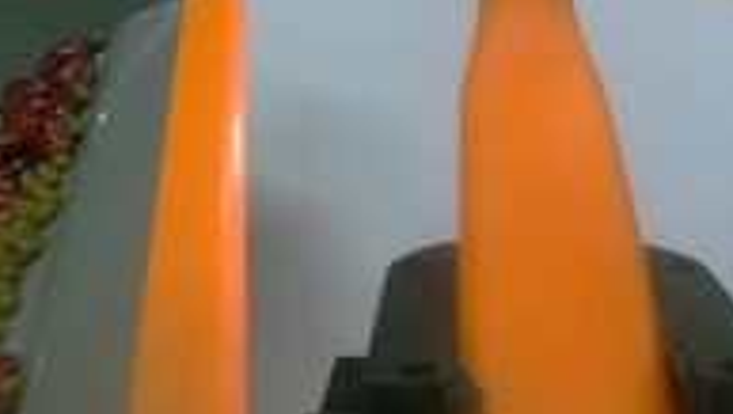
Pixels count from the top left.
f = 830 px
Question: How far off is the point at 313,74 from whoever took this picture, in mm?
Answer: about 340 mm

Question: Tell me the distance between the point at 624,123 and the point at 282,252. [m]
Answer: about 0.126 m

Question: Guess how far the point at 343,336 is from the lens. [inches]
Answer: about 8.9 in

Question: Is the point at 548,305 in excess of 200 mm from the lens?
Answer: no

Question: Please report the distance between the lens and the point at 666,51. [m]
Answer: about 0.317 m

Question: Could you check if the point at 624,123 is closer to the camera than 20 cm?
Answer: no

